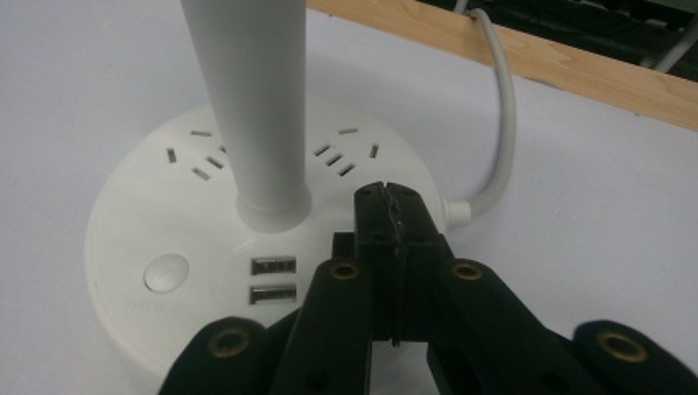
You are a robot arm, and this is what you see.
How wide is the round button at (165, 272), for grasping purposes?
1.2 centimetres.
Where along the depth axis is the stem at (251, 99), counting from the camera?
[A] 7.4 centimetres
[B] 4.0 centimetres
[A] 7.4 centimetres
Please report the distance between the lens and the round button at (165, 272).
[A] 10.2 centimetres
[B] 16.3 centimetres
[A] 10.2 centimetres
